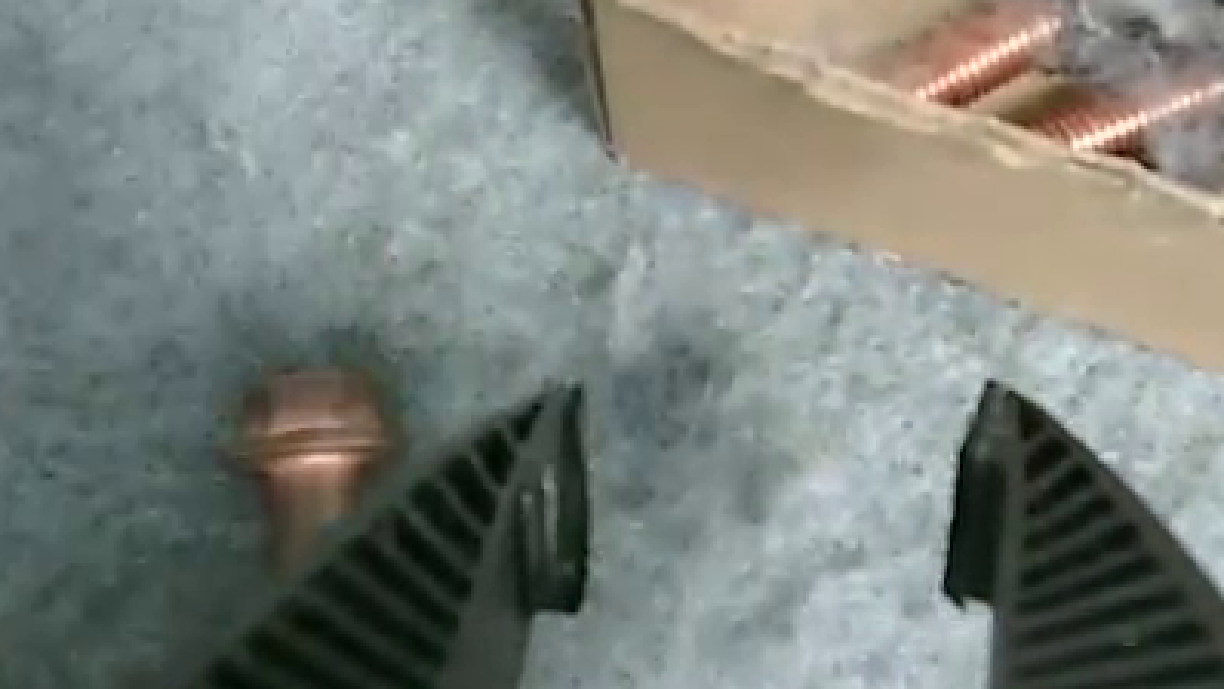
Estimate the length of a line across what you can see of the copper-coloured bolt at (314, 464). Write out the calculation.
True span: about 1.5 cm
Endpoints: (264, 481), (396, 439)
Apparent span = sqrt((396 - 264)^2 + (481 - 439)^2) = 139 px
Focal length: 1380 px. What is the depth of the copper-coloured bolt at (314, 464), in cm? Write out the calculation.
Depth = focal length * true span / apparent span = 1380 * 1.5 / 139 = 14.9 cm
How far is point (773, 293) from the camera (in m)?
0.173
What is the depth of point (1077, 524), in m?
0.106
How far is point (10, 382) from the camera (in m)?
0.166
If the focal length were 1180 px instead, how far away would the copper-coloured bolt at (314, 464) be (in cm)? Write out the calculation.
Depth = focal length * true span / apparent span = 1180 * 1.5 / 139 = 12.7 cm
